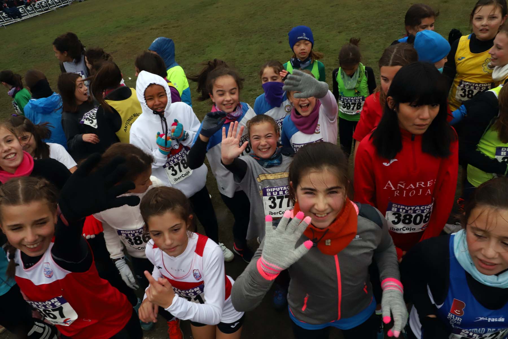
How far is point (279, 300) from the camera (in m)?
2.906
